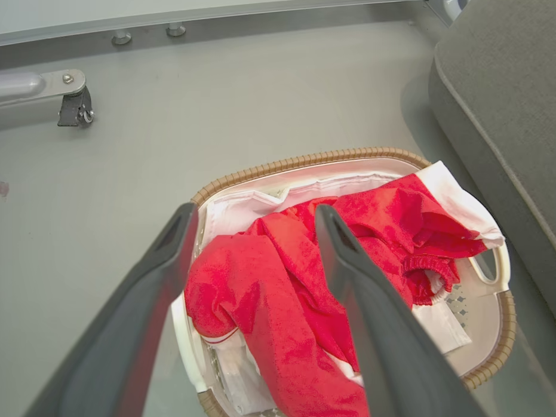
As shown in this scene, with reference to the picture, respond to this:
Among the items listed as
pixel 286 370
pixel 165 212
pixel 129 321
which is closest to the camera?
pixel 129 321

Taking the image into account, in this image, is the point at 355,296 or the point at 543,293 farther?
the point at 543,293

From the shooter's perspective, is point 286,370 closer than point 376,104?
Yes

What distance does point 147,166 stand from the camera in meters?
0.438

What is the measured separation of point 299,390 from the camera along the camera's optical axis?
0.693 feet

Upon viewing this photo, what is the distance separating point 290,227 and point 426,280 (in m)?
0.145

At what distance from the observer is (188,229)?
0.089 meters

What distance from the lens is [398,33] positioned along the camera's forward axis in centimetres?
65.8

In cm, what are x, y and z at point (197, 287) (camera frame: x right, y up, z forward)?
(-6.5, -6.4, 23.3)

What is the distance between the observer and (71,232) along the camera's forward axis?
0.381m

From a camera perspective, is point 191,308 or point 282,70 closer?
point 191,308

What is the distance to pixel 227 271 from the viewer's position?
24.1 cm

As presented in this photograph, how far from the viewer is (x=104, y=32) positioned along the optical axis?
527 mm

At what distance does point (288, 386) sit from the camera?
0.694 feet

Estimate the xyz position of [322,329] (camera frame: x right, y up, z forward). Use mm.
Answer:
(38, -103, 255)

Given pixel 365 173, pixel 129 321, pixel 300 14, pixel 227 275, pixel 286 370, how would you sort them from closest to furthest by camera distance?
pixel 129 321 < pixel 286 370 < pixel 227 275 < pixel 365 173 < pixel 300 14

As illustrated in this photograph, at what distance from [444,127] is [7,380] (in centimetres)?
71.1

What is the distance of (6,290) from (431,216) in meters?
0.515

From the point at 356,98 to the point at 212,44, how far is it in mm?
305

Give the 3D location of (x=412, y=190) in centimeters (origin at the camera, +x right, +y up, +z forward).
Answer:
(13.8, 1.9, 30.9)

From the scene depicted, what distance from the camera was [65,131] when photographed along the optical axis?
43.5cm

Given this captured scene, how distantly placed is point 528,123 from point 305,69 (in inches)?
14.40

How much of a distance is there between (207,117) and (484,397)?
1.870ft
